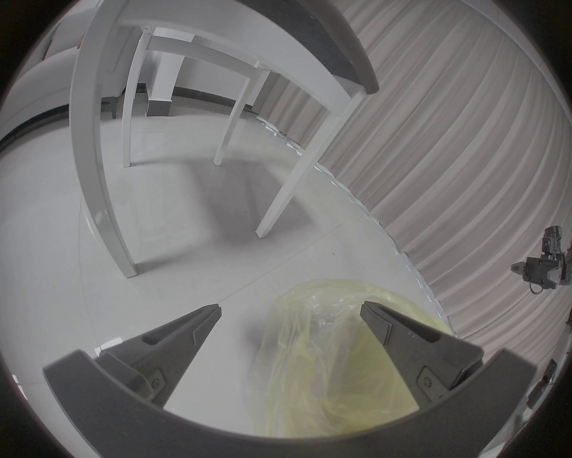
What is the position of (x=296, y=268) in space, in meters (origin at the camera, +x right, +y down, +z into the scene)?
(0.030, 0.112, 0.442)

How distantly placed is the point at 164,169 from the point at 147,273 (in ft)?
1.179

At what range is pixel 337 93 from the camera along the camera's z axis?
0.178 meters

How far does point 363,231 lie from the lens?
918 millimetres

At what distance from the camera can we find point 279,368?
0.768 feet

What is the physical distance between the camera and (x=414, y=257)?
1.044 metres

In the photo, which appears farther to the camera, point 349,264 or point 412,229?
point 412,229

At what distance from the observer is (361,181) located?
118.3cm

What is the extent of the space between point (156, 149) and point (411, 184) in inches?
60.43

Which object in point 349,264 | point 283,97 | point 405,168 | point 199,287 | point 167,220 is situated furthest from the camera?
point 283,97

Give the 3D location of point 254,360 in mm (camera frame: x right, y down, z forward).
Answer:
(-60, 246, 236)

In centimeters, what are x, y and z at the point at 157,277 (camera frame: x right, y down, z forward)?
(-24.9, 9.2, 23.7)

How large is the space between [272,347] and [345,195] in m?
1.200

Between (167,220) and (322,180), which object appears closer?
(167,220)

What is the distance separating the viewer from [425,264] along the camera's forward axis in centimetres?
98.2

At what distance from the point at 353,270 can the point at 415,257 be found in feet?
2.996

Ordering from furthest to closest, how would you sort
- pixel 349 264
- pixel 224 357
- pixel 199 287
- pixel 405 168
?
pixel 405 168, pixel 349 264, pixel 199 287, pixel 224 357

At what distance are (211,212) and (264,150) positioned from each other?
0.708 meters

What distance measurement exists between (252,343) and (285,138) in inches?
66.79

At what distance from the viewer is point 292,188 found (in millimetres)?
339

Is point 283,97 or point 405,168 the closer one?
point 405,168

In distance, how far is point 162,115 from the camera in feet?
1.979

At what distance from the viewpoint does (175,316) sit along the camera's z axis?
0.217m
